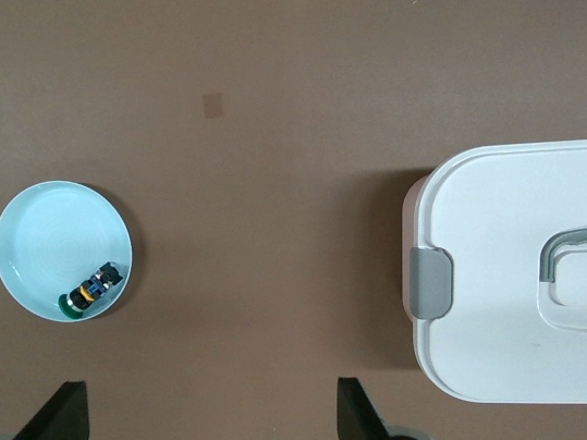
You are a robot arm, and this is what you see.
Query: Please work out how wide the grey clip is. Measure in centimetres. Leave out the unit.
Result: 3.6
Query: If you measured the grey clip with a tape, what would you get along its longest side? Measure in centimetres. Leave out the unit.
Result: 6.6
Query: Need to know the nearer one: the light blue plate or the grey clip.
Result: grey clip
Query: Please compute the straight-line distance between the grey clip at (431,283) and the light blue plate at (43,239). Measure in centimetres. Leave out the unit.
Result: 47.2
